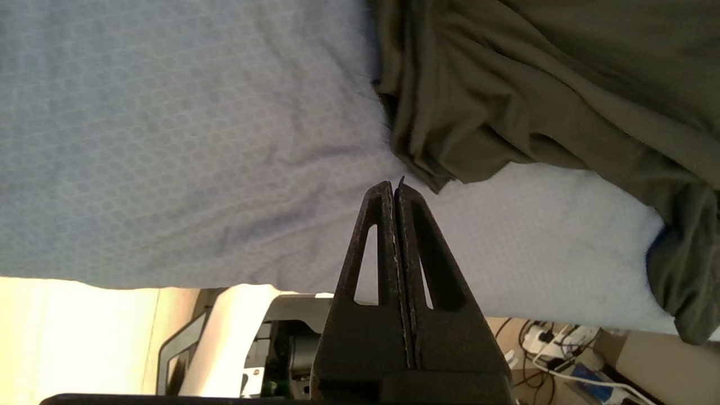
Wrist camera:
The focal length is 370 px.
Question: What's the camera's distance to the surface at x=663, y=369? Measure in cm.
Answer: Around 119.3 cm.

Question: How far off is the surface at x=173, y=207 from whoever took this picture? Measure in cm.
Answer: Looks like 22.2 cm.

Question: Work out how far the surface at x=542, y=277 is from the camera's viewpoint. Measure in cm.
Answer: Close to 36.4 cm.

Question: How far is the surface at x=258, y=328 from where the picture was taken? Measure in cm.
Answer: Roughly 65.7 cm from the viewpoint.

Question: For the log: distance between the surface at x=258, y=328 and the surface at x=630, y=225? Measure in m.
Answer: I'd say 0.578 m.

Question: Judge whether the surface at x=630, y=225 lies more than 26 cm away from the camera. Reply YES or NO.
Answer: YES.

